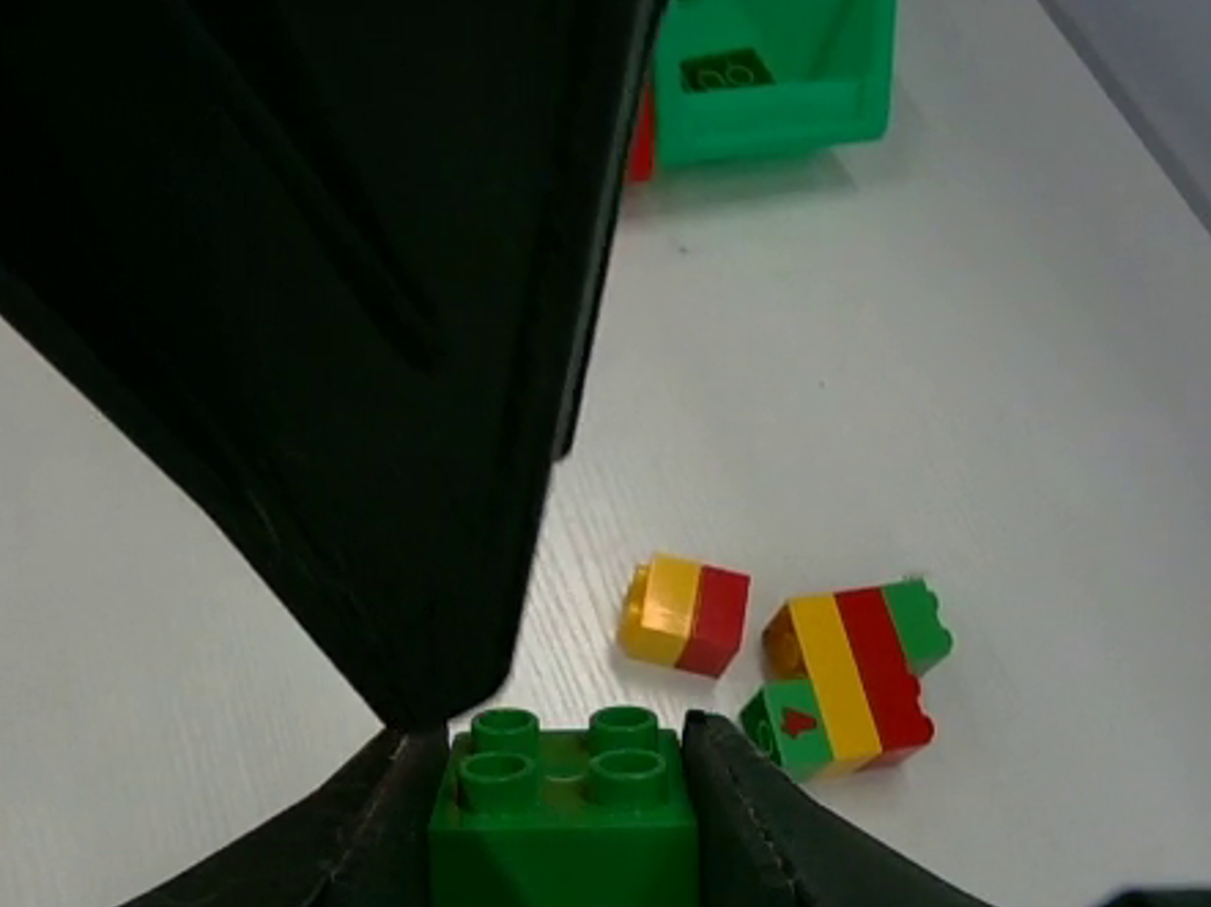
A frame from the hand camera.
Measured from the camera, the closer of the green bin located at x=779, y=56 and the green brick located at x=560, y=886 is the green brick.
Of the worktop located at x=1124, y=480 and the yellow-red brick located at x=686, y=612, the more distant from the viewpoint is the worktop.
The width across the yellow-red brick located at x=686, y=612 works out to 45 millimeters.
